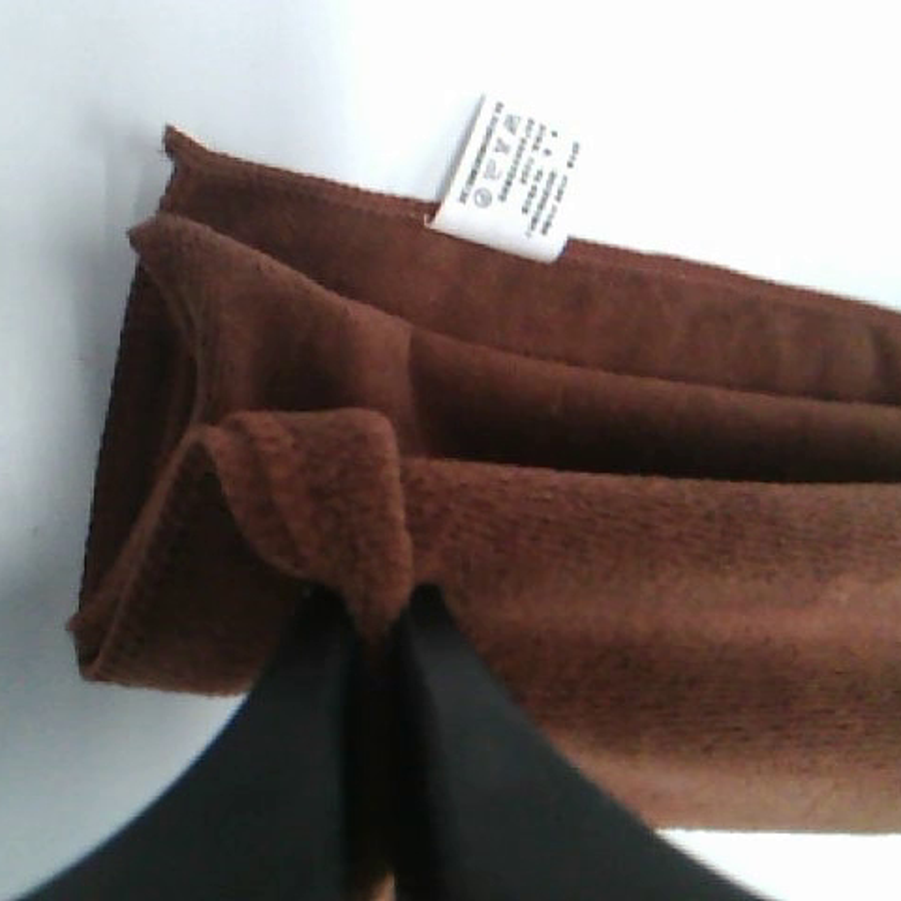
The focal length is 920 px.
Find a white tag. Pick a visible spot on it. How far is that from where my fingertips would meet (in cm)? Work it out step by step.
Where the fingertips would meet: at (365, 653), depth ≈ 12.1 cm
White tag: at (515, 177), depth ≈ 19.3 cm
Ahead = object depth - fingertip depth = 19.3 - 12.1 = 7.2 cm
Right of the fingertips ≈ 3.1 cm
Down from the fingertips ≈ -8.0 cm
Distance = √(ahead² + right² + down²) = √(7.2² + 3.1² + (-8.0)²) = 11.2 cm
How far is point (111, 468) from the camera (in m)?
0.166
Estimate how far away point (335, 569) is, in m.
0.103
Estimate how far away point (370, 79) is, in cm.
18.6
